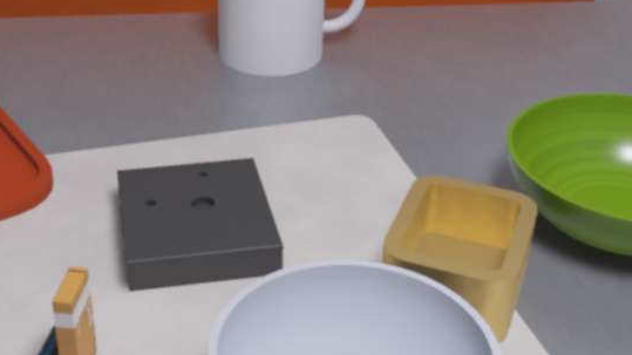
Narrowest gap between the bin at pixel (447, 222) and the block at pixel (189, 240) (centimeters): 5.6 centimetres
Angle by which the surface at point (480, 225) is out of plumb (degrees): 0°
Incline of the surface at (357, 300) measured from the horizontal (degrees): 68°
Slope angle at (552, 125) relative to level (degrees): 65°
